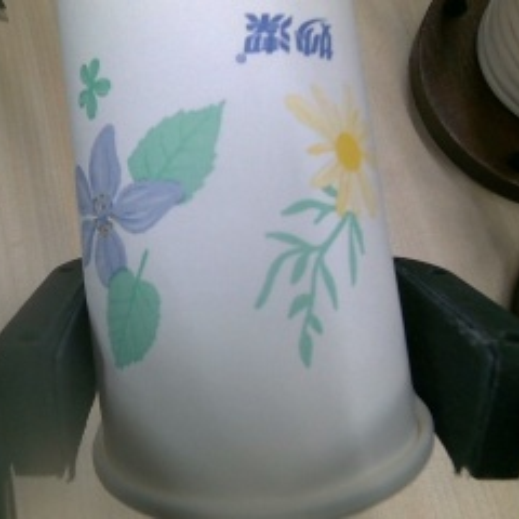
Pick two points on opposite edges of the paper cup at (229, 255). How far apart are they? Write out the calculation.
Actual span ≈ 4.2 cm
Opposite edges: (86, 267), (388, 242)
Span in the image = sqrt((388 - 86)^2 + (267 - 242)^2) = 303 px
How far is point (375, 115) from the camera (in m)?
0.179
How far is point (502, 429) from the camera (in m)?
0.065
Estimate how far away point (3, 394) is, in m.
0.065
